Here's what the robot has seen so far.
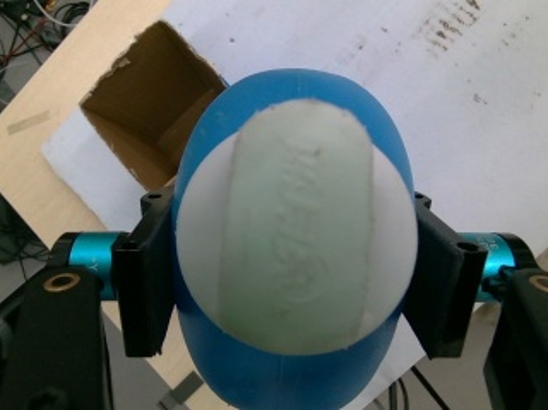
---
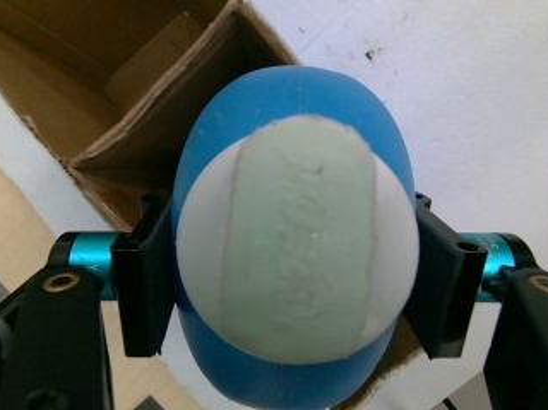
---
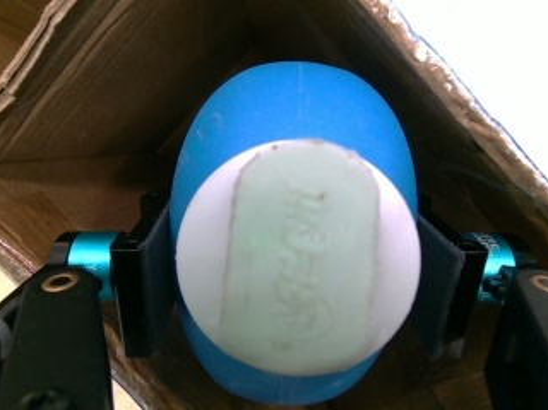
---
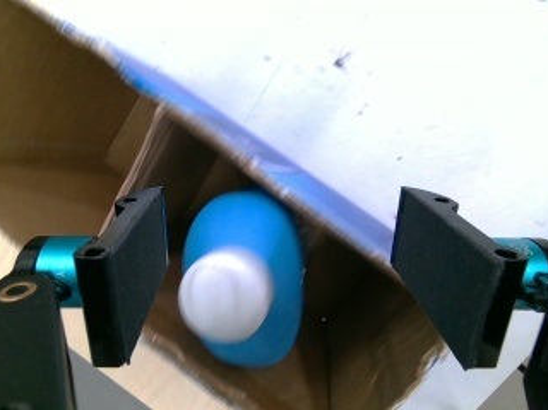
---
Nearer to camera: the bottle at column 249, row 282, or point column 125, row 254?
point column 125, row 254
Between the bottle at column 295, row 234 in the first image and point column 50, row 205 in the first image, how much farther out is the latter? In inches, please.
about 16 inches
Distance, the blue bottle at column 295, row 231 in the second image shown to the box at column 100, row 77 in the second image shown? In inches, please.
about 12 inches
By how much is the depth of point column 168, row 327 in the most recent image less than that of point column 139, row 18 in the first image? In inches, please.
11 inches
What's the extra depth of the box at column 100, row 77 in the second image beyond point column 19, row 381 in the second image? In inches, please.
about 10 inches
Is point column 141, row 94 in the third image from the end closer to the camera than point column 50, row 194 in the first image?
yes
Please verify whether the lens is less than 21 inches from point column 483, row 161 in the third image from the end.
yes
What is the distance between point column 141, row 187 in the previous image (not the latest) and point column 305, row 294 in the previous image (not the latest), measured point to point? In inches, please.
about 5 inches
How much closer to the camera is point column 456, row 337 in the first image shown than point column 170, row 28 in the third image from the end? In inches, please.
9 inches
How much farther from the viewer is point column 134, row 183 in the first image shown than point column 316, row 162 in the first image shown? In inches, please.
about 15 inches
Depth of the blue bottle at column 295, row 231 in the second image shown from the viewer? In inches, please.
about 3 inches
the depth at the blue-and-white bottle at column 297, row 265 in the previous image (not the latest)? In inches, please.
about 3 inches
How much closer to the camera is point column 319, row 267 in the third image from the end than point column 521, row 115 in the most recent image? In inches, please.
9 inches
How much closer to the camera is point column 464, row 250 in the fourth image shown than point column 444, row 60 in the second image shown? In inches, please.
9 inches
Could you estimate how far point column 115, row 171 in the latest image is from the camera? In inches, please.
about 13 inches
